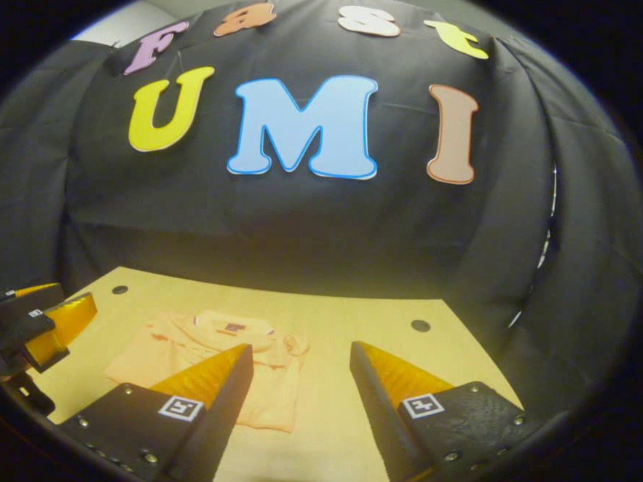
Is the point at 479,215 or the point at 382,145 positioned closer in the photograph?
the point at 382,145

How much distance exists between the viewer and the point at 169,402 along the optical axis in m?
0.05

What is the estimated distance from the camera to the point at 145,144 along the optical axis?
46.3cm

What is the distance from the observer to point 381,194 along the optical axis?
0.52 metres

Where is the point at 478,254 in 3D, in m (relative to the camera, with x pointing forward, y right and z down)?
(0.566, 0.459, 0.038)

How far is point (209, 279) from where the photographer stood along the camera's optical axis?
0.61m

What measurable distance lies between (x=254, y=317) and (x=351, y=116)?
566mm

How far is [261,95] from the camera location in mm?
437

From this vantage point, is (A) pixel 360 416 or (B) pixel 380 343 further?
(B) pixel 380 343

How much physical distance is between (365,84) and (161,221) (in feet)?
2.21

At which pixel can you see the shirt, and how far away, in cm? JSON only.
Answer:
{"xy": [198, 352], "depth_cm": 34.4}

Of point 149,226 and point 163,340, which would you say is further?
point 149,226

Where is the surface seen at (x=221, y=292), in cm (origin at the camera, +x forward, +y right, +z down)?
(57.7, -27.2, 15.8)

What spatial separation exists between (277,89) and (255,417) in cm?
72.7

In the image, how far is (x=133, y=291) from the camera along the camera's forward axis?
1.574 ft

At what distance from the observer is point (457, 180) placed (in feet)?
1.65

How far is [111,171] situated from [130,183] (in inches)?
4.87

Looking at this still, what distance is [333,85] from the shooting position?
1.387ft
